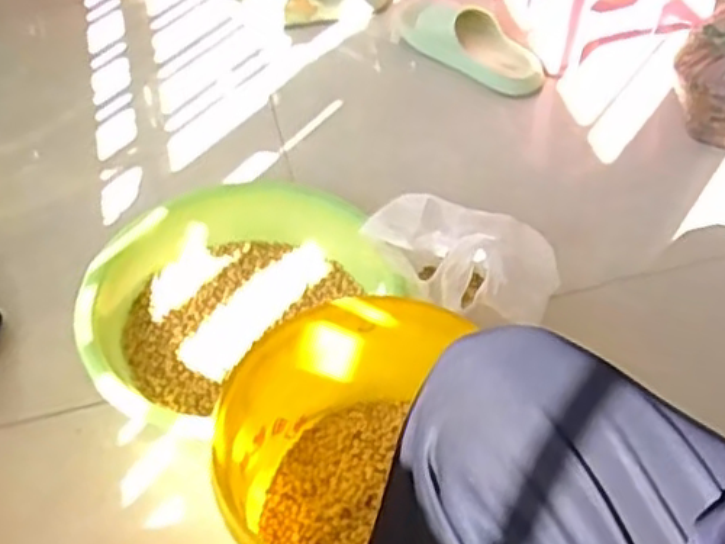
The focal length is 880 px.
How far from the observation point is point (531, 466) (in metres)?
0.427

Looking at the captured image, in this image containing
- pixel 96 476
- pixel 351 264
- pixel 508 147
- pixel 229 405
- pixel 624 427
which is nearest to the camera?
pixel 624 427

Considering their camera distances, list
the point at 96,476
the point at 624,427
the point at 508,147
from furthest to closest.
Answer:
the point at 508,147 > the point at 96,476 > the point at 624,427

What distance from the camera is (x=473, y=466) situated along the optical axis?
441 mm

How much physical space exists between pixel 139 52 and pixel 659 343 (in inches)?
34.76

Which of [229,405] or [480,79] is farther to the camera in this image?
[480,79]

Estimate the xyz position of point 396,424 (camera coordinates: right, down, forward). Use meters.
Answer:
(0.036, 0.150, 0.873)

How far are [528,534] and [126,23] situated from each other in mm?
1228

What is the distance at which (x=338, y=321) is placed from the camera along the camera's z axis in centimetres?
79.9

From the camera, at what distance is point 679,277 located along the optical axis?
110.2cm

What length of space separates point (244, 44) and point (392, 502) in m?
1.018

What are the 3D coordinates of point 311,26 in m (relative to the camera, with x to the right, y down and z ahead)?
(-0.077, -0.393, 1.433)

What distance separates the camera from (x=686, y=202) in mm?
1212

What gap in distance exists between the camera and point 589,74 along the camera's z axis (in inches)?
56.73

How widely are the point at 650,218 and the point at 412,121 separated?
0.378 meters

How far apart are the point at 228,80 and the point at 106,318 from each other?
20.30 inches

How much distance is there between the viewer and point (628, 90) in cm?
145.6

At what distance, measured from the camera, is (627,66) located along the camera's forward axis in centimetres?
142.2

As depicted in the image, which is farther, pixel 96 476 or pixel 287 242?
pixel 287 242

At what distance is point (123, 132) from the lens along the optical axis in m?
1.281

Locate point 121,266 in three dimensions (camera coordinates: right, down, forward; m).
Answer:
(-0.259, -0.007, 1.016)

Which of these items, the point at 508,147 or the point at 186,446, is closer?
the point at 186,446

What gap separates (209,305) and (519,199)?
48.5 centimetres
